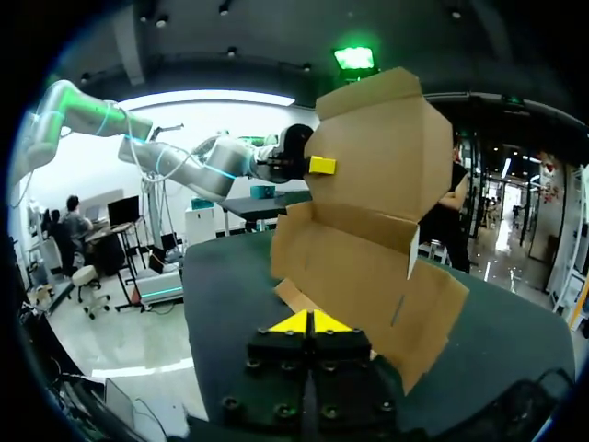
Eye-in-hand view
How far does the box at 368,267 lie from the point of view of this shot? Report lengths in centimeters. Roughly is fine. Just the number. 25
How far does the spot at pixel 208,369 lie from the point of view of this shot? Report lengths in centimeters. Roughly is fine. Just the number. 19
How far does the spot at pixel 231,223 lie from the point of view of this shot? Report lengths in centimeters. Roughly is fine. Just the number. 310
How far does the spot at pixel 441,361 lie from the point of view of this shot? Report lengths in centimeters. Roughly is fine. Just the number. 19
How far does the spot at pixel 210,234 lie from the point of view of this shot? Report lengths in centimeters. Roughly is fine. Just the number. 261
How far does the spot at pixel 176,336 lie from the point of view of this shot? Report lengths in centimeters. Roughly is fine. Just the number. 103
